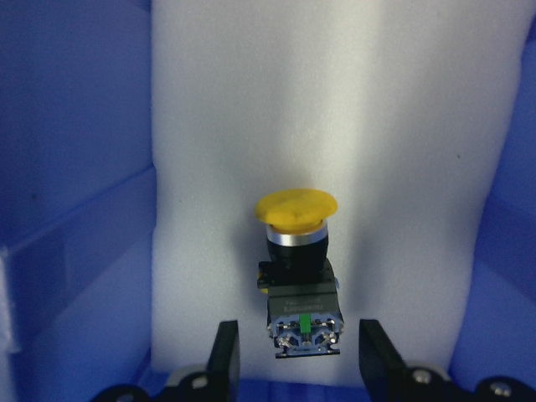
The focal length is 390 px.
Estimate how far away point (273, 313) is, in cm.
18.3
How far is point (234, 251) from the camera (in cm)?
21.4
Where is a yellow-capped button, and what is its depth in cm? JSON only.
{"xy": [296, 211], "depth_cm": 17.6}
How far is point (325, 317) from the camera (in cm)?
18.2
